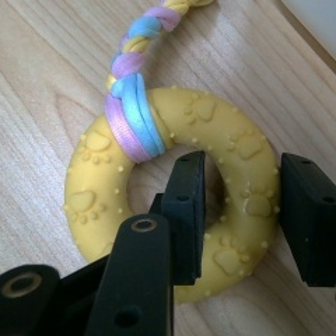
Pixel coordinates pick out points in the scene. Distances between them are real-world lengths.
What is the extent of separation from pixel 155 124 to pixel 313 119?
0.063m

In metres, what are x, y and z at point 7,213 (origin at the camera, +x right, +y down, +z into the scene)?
(-0.057, 0.016, 0.119)

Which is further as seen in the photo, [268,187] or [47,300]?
[268,187]

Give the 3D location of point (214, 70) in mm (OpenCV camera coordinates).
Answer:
(19, -38, 118)

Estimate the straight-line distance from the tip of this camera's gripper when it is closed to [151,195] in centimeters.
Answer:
3.3

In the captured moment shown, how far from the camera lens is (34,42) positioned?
0.130 metres

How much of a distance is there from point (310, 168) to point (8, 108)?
112 millimetres

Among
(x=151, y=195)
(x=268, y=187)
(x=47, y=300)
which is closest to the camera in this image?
(x=47, y=300)

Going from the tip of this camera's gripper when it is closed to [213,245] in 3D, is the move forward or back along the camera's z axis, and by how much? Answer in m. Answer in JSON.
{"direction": "back", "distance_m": 0.024}

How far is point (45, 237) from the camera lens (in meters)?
0.116

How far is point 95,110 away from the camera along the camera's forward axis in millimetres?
122

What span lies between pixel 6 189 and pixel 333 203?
0.111 meters

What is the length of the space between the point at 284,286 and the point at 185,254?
1.97 inches

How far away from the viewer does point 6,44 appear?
13.1 cm

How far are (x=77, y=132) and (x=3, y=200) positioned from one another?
3.6cm

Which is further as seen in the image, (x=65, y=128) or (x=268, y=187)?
(x=65, y=128)

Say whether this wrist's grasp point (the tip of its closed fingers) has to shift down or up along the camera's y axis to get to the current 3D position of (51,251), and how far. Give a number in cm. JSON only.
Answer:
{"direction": "down", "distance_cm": 2.1}

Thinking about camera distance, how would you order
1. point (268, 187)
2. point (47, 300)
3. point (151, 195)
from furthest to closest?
1. point (151, 195)
2. point (268, 187)
3. point (47, 300)

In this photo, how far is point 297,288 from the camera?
0.330 feet

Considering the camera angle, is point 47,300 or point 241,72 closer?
point 47,300

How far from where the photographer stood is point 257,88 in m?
0.114

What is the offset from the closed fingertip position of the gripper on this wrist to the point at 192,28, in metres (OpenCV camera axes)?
(-0.017, -0.064, 0.012)

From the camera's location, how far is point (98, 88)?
0.123m

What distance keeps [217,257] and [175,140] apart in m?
0.035

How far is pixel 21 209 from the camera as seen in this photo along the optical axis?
119 millimetres

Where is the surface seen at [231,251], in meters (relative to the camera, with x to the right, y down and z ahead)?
(0.018, 0.023, 0.084)

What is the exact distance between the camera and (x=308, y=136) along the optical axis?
0.108 meters
